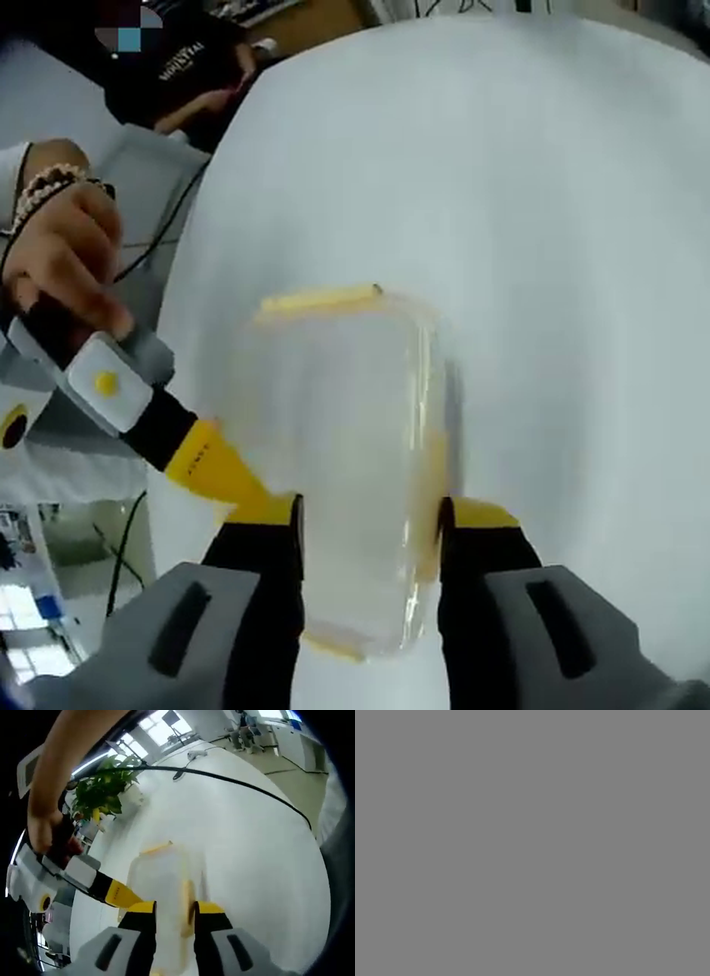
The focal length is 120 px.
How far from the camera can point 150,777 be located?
0.838 metres

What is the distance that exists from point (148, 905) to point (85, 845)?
123.84 inches

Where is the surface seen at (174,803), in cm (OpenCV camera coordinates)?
(-0.4, -14.5, 36.5)

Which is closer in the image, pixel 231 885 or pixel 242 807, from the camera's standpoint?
pixel 231 885

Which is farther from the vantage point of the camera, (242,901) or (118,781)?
(118,781)

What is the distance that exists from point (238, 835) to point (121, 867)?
33.8cm

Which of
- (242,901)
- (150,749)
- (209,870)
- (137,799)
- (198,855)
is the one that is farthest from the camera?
(150,749)

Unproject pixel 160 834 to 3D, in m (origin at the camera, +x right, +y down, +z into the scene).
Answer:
(-0.041, -0.038, 0.317)

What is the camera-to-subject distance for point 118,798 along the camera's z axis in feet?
1.368

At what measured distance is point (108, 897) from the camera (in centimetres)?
10.3

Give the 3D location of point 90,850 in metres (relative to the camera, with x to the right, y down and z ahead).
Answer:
(-0.702, 0.028, 0.783)

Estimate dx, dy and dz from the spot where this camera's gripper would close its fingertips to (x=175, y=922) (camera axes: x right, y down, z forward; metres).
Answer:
(0.002, 0.074, 0.044)

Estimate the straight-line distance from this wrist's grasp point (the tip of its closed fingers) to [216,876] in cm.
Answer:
8.5

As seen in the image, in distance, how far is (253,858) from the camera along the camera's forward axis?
0.500 feet

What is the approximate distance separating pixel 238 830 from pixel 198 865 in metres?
0.099

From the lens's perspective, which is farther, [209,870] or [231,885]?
[209,870]

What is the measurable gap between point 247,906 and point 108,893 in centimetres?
17.6

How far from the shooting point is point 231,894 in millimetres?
147

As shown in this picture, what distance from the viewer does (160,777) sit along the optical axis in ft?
2.149

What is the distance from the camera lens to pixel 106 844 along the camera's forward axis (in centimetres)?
56.2

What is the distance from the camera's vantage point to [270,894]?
0.111 m

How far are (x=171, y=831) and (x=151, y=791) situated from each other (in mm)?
408

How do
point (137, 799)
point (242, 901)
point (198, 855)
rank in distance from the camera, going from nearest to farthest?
1. point (242, 901)
2. point (198, 855)
3. point (137, 799)

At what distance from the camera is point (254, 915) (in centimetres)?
11.0

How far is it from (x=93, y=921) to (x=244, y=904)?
0.496m

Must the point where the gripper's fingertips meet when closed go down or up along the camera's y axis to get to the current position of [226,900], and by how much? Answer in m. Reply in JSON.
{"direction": "down", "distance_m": 0.026}

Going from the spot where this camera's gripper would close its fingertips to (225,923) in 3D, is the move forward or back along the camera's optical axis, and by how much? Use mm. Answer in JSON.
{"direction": "back", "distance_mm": 57}
